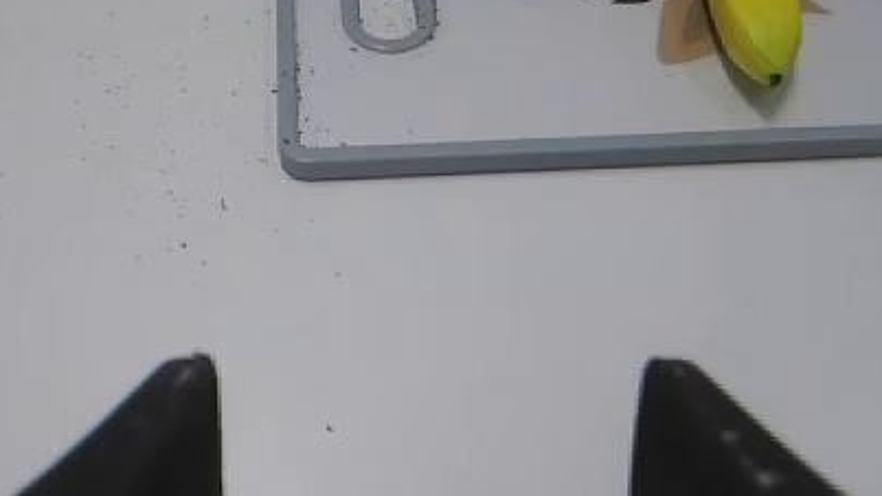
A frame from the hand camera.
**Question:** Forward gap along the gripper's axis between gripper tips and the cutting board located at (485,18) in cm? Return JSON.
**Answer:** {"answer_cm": 35.1}

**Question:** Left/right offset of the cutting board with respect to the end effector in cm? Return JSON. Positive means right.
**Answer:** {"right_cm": 3.0}

